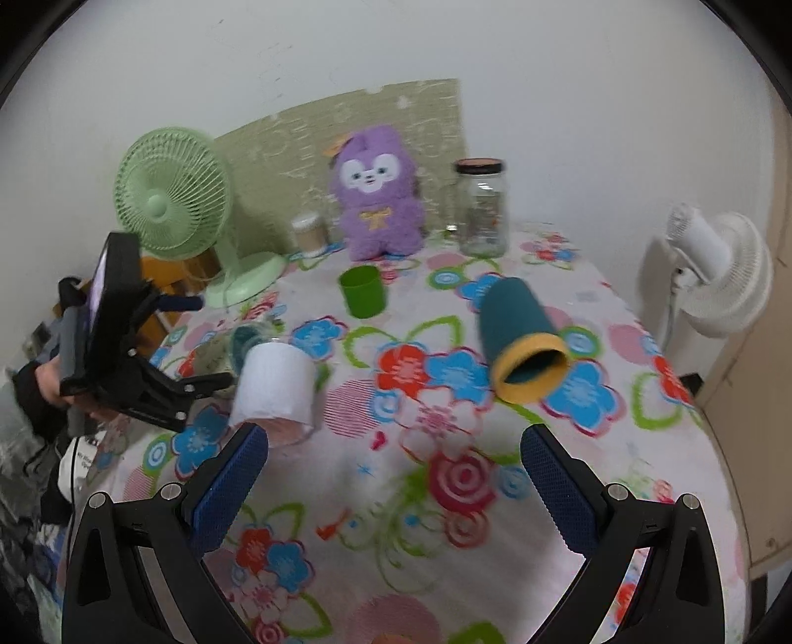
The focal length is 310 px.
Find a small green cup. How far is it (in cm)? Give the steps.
Position in the image: (361, 285)
Edge pixels: (344, 298), (383, 285)
Apparent span = √((383 − 344)² + (298 − 285)²) = 41 px
Physical span ≈ 4.8 cm
Distance from the camera = focal length × physical span / apparent span = 310 × 4.8 / 41 = 36.3 cm
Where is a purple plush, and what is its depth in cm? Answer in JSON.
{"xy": [372, 182], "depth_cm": 41.7}
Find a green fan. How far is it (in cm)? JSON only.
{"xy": [172, 195], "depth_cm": 29.9}
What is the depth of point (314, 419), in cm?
25.9
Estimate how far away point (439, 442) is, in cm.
22.2
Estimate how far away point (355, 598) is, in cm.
14.0
